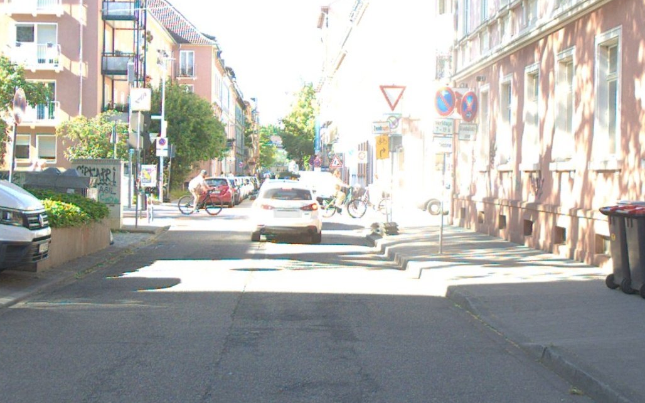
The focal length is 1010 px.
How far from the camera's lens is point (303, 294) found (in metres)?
14.2

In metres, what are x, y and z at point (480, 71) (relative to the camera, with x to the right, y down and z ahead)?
(4.23, -3.33, 27.13)

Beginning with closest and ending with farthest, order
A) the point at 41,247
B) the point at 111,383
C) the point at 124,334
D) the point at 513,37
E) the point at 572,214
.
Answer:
the point at 111,383 → the point at 124,334 → the point at 41,247 → the point at 572,214 → the point at 513,37

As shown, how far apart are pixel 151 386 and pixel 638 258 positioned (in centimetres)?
733

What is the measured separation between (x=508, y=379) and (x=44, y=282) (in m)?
9.14

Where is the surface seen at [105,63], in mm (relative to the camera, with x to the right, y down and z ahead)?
(-11644, -7071, 53821)

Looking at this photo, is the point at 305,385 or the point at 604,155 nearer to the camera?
the point at 305,385

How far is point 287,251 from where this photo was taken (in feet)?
74.2

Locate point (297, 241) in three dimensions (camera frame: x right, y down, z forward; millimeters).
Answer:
(-638, 986, 25898)

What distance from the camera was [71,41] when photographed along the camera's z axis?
2072 inches

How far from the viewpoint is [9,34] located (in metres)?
52.5

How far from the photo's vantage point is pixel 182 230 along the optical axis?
99.3 feet

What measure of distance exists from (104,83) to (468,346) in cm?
4681

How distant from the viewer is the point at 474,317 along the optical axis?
477 inches

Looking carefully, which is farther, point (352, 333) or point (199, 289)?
point (199, 289)

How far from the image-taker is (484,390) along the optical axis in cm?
775

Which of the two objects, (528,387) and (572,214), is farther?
(572,214)

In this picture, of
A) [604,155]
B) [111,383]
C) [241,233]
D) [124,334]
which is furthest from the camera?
[241,233]

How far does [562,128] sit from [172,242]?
10778 millimetres

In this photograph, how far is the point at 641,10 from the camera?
1489 centimetres

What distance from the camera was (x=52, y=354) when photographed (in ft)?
29.7

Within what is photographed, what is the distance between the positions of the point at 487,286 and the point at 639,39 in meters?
4.23

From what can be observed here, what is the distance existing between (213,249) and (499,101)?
7.71 m
